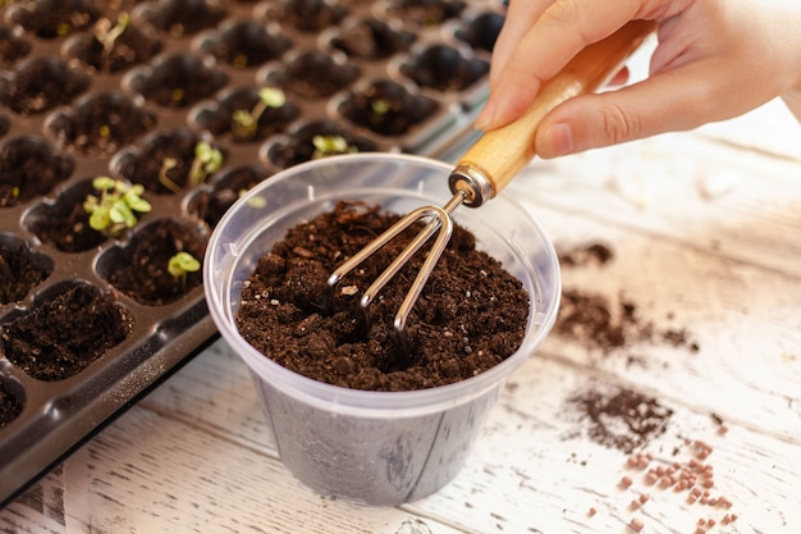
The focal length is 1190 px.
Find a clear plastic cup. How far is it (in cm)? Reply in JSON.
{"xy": [367, 419], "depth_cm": 34.5}
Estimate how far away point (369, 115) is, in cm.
50.1
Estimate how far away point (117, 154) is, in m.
0.45
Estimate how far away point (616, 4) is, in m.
0.37
